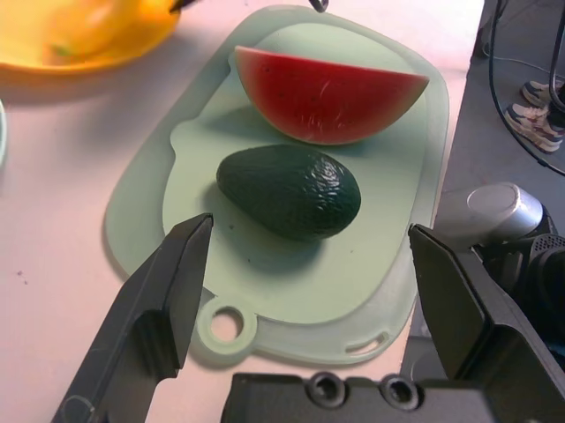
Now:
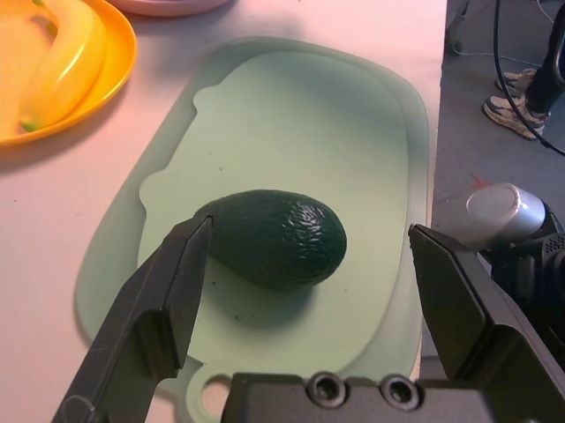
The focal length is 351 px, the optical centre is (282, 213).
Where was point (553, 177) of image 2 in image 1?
[561, 193]
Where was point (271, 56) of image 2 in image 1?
[307, 27]
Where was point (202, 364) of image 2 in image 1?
[214, 296]
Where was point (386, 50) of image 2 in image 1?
[419, 36]
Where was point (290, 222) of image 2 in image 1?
[313, 175]
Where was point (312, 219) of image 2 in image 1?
[333, 175]
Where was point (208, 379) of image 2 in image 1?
[218, 309]
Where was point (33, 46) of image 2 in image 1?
out of view
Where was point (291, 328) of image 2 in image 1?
[298, 277]
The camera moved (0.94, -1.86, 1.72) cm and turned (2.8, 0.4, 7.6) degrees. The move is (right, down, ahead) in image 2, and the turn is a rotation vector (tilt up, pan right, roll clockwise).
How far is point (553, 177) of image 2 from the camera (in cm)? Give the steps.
Same point in image 1: (561, 193)
Lens distortion: small
Corrected for the turn = (561, 193) rotated by (-2.8, -0.4, -7.6) degrees = (552, 174)
Parallax in y = 174 - 177 = -3 px, too small to triangulate
Estimated depth ≈ 162.7 cm
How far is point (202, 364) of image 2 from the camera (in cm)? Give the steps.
Same point in image 1: (214, 296)
Lens distortion: small
Corrected for the turn = (214, 296) rotated by (-2.8, -0.4, -7.6) degrees = (223, 323)
Parallax in y = 323 - 364 = -41 px
Pixels from centre = 323 - 213 = 110 px
Depth = (focal length × move down - pixels from centre × move ahead) / parallax = (351 × (-1.86) - 110 × 1.72) / (-41) = (-652.86 - 189.2) / (-41) = -842.06 / (-41) = 20.5 cm
